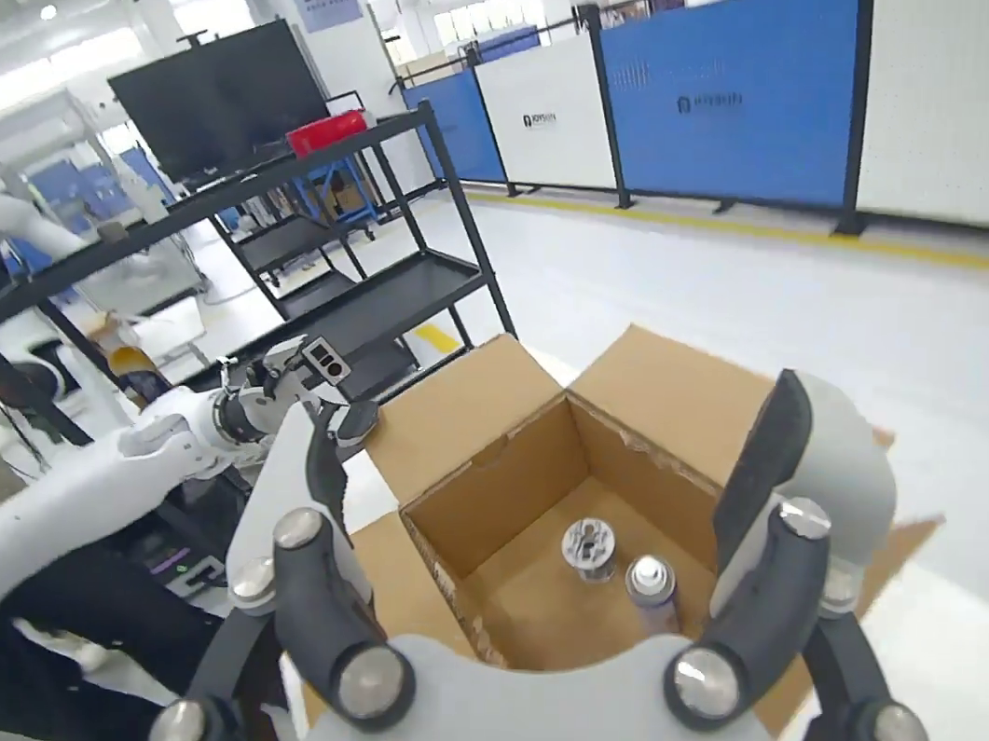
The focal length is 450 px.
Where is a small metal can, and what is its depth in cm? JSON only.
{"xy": [588, 545], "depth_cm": 48.3}
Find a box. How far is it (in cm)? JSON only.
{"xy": [488, 457], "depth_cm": 50.5}
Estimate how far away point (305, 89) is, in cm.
279.3
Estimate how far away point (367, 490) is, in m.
0.72
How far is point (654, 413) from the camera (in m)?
0.46
